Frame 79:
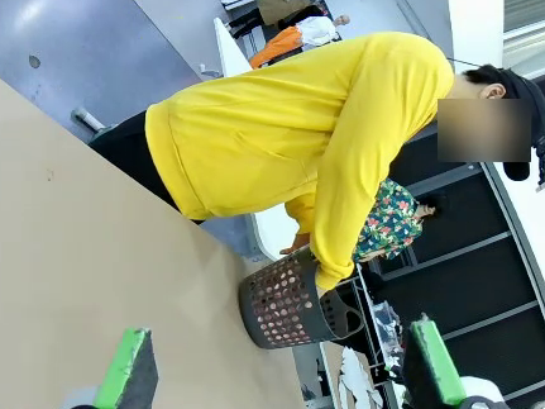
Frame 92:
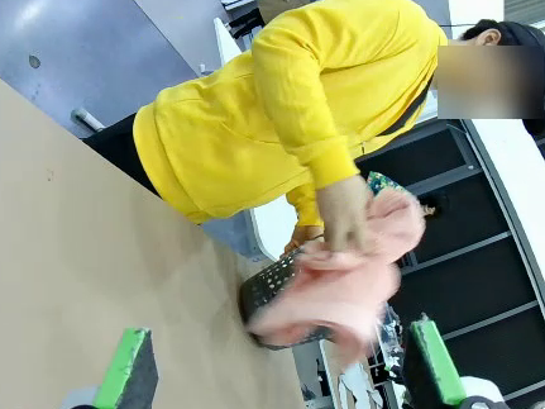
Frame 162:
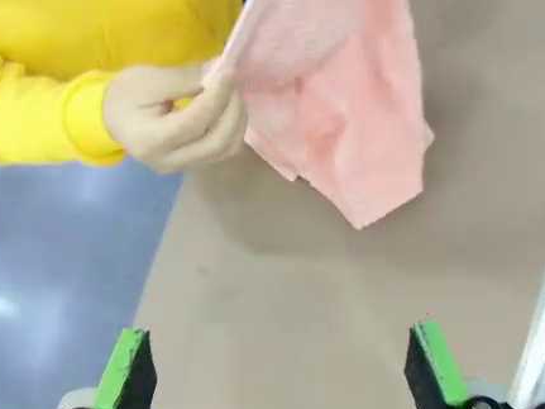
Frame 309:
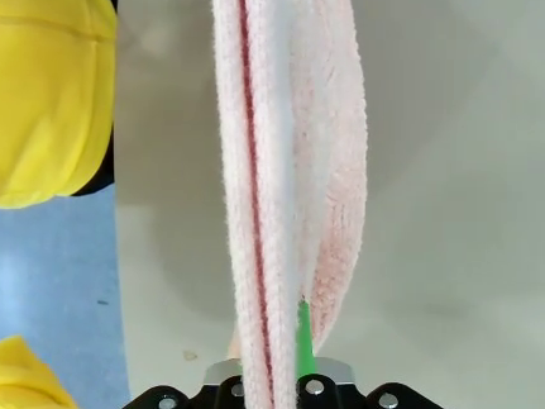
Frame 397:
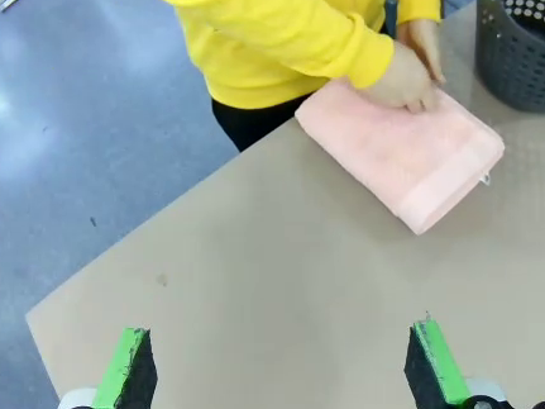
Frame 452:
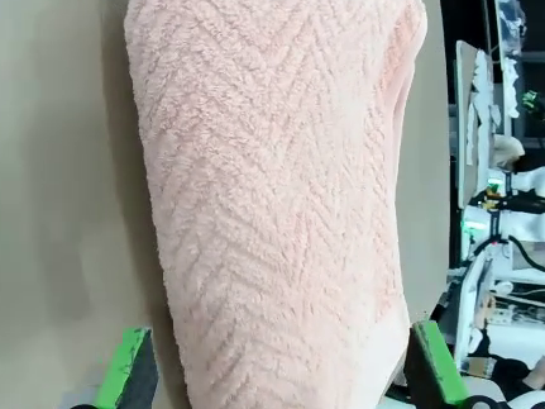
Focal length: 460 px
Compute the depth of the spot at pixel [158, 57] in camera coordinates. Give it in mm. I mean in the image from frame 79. Its depth is about 3401 millimeters.
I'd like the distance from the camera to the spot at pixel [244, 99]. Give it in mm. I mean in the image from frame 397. 777 millimeters or so.
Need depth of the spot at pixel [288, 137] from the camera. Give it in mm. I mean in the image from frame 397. I'd say 732 millimeters.
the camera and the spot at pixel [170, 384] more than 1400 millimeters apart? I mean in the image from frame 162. No
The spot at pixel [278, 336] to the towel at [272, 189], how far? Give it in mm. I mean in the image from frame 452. About 56 millimeters apart.
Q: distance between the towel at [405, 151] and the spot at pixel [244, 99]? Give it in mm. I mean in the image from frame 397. roughly 302 millimeters
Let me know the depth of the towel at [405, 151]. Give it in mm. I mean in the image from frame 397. Looks like 616 millimeters.
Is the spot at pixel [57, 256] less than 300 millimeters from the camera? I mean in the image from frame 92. No
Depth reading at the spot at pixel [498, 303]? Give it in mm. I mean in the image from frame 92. Roughly 4155 millimeters.
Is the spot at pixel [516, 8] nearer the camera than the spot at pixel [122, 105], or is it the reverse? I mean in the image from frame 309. The spot at pixel [516, 8] is closest.
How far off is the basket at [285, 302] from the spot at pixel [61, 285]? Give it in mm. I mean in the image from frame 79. About 573 millimeters, straight-line.
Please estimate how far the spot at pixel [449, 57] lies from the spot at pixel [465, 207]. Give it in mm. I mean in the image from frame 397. My estimate is 281 millimeters.
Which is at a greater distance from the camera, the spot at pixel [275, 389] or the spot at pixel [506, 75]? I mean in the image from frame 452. The spot at pixel [506, 75], it's more distant.
